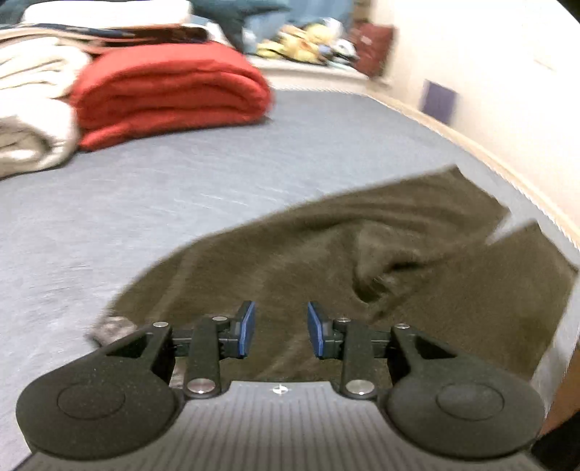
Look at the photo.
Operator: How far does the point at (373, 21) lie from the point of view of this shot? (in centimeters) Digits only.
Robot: 121.2
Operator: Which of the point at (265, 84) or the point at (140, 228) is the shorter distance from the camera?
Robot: point at (140, 228)
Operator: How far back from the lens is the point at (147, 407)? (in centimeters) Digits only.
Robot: 4.8
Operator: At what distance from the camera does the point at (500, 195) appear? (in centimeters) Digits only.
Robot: 64.6
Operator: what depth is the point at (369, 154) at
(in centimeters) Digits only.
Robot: 68.8
